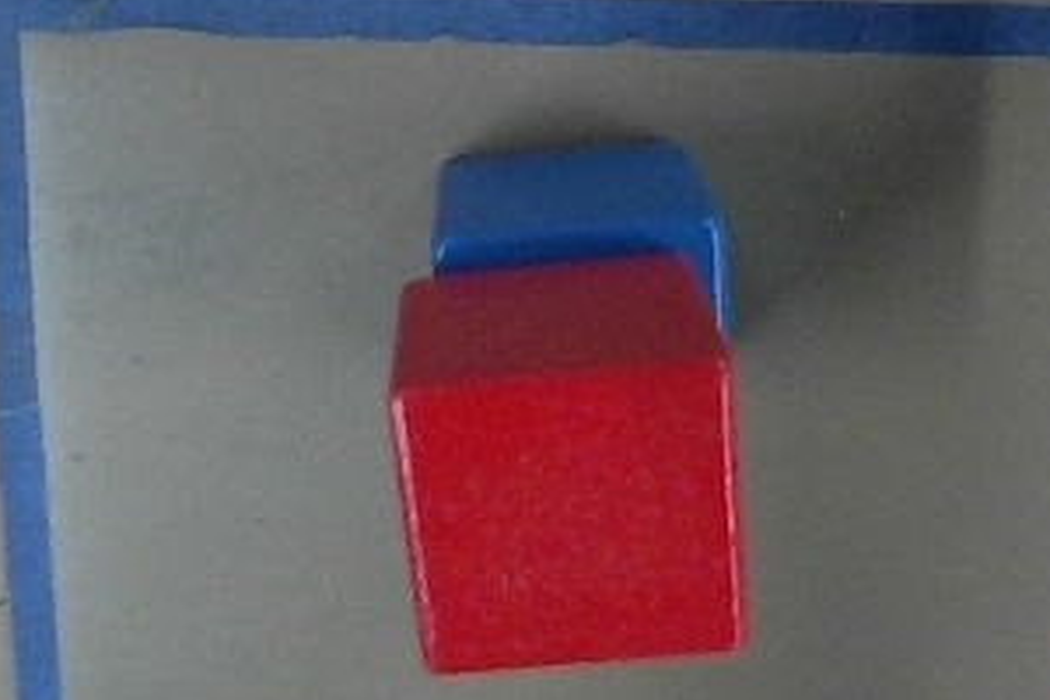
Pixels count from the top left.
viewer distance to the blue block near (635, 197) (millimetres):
284
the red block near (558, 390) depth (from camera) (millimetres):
231
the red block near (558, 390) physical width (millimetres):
48
